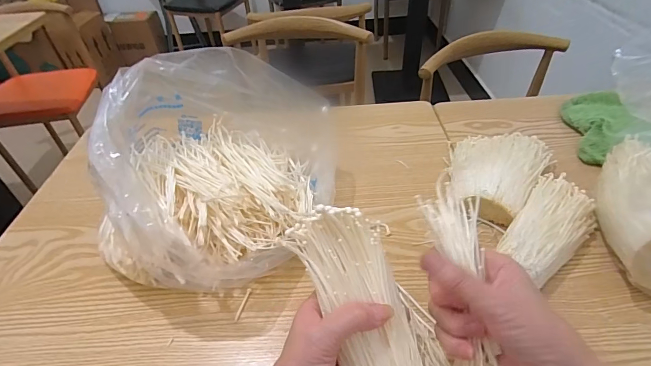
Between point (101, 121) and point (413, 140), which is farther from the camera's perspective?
point (413, 140)

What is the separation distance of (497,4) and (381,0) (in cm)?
100.6

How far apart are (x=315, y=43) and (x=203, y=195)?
62.16 inches

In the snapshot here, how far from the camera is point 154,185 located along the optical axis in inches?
15.59

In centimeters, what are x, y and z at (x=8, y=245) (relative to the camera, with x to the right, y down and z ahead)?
(-37.8, 7.5, 44.7)

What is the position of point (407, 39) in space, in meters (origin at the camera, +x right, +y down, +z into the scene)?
(0.417, -0.727, 1.901)

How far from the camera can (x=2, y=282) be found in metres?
0.408

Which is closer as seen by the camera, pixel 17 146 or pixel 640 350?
pixel 640 350

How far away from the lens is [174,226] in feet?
1.201

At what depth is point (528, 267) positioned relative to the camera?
0.345 metres

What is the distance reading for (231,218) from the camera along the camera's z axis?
37.8cm

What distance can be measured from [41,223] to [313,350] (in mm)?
436

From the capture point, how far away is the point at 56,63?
2.232 meters

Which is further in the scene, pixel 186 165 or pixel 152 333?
pixel 186 165

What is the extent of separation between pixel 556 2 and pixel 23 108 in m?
2.072

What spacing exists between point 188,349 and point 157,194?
0.155 metres

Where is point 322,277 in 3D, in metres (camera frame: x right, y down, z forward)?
(-0.002, 0.071, 0.282)

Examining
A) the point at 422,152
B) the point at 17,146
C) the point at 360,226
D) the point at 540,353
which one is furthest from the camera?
the point at 17,146

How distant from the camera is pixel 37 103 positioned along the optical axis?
163.3 centimetres

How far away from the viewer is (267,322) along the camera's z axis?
0.365 m

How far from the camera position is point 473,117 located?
599 mm

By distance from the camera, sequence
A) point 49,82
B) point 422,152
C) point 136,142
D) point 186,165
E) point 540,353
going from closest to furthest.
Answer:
1. point 540,353
2. point 186,165
3. point 136,142
4. point 422,152
5. point 49,82

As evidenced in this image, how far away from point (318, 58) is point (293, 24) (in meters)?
0.819
